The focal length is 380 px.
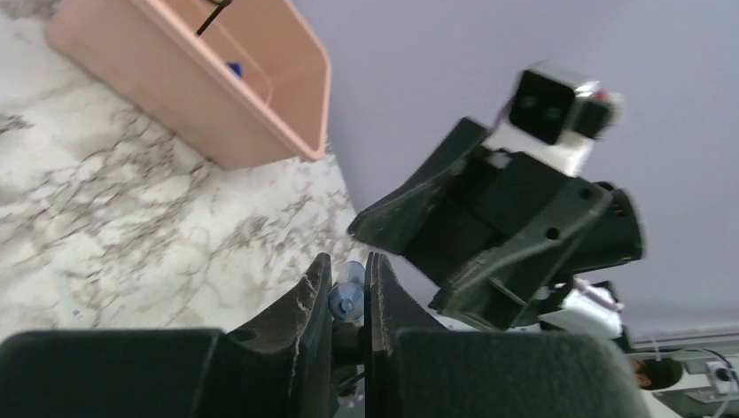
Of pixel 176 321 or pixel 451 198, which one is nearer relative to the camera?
pixel 451 198

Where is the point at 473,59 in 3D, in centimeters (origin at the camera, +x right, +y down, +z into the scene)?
(20.0, -28.6, 73.5)

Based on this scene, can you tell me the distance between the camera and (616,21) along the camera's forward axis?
64.5cm

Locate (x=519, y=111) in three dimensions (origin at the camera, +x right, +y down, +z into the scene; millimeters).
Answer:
(100, -65, 255)

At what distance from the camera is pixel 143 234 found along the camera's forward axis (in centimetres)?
40.7

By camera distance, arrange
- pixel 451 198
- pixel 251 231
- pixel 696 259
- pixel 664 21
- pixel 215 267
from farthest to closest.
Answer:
pixel 696 259 → pixel 664 21 → pixel 251 231 → pixel 215 267 → pixel 451 198

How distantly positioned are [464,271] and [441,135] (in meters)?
0.659

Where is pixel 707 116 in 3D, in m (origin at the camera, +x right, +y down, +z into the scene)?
(0.577, -0.158, 0.645)

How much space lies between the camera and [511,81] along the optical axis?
28.44 inches

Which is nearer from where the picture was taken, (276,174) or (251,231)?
(251,231)

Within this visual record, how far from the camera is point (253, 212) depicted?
57.1 cm

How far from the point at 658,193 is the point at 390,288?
80.9 centimetres

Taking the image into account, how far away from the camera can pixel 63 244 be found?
0.336 metres

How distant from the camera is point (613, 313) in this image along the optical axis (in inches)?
18.45

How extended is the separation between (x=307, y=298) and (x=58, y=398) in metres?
0.067

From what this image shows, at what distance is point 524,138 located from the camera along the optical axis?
25.5 cm

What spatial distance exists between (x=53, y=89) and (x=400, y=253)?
366 millimetres

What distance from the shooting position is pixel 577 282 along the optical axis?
1.385ft

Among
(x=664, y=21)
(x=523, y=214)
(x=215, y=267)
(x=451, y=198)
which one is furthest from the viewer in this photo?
(x=664, y=21)

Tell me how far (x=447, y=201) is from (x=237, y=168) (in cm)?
36.4

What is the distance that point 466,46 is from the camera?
73.3cm

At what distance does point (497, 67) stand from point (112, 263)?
2.250 ft

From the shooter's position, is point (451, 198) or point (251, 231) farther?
point (251, 231)
